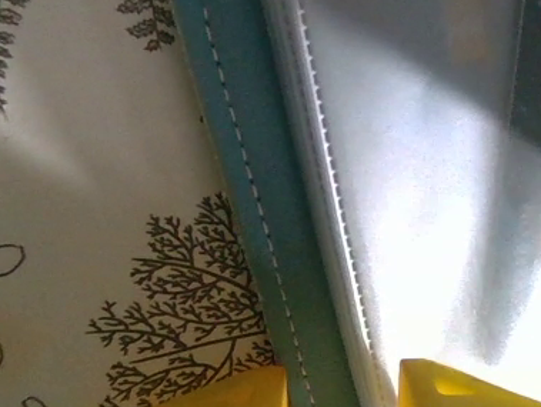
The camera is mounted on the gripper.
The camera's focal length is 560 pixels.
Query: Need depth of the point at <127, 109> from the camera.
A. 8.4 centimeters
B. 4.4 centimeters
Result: A
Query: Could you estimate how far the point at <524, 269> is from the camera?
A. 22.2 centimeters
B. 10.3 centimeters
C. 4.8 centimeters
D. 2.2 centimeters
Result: B
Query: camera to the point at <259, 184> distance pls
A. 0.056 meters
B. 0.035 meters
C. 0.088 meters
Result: C
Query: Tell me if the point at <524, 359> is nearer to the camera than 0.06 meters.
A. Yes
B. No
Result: B
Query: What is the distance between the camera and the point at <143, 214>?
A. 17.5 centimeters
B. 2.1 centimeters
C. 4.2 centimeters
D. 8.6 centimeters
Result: D
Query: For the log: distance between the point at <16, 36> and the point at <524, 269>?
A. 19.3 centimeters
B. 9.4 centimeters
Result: B
